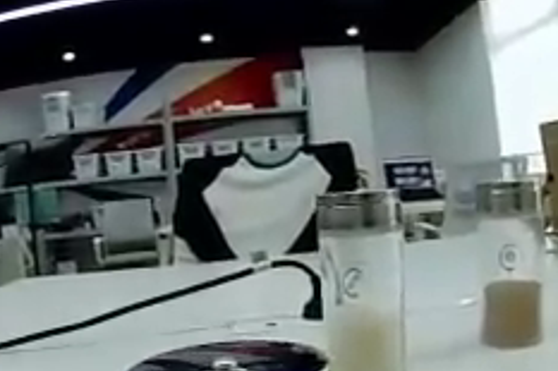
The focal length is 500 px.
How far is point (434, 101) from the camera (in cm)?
500.9
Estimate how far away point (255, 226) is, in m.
1.21
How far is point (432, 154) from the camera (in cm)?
518.6
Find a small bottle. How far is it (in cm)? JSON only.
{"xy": [358, 223], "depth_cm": 29.4}
